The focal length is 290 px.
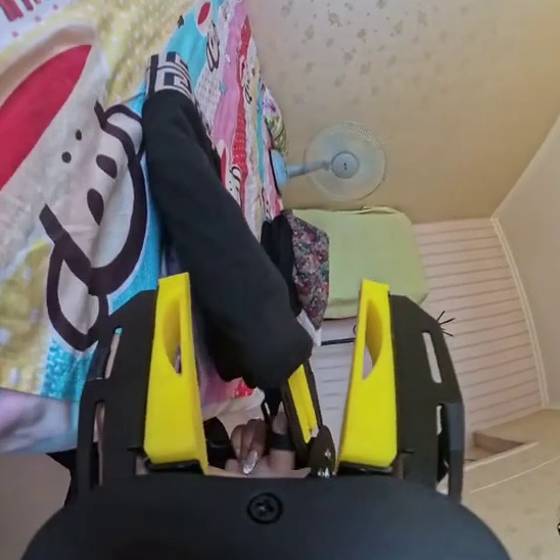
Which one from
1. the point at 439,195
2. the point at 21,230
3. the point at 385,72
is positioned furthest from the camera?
the point at 439,195

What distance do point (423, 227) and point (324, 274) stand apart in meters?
2.520

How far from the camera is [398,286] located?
234.2 centimetres

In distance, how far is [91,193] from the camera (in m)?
0.162

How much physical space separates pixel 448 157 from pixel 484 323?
167.0 centimetres

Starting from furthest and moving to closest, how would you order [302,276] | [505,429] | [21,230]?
[505,429]
[302,276]
[21,230]

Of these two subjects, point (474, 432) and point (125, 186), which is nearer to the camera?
point (125, 186)

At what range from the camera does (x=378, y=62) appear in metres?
1.334

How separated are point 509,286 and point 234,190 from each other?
3.318 meters

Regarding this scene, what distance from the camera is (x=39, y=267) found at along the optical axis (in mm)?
117

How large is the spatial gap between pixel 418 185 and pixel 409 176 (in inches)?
7.19

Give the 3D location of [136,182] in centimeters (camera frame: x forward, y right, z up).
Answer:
(22.9, -12.7, 8.7)

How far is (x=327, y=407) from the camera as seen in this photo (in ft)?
8.076

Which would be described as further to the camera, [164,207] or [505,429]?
[505,429]

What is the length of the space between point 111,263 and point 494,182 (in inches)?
126.59

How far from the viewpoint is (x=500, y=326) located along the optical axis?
2464 mm

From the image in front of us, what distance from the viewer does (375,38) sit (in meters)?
1.190

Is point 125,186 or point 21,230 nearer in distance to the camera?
point 21,230

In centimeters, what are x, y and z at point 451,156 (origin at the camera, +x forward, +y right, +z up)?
(203.1, 142.2, 102.3)

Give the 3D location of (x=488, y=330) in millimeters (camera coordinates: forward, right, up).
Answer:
(2465, 2128, -507)

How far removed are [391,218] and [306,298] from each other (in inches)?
82.91

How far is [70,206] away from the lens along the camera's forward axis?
5.56 inches

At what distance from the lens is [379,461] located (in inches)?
2.37
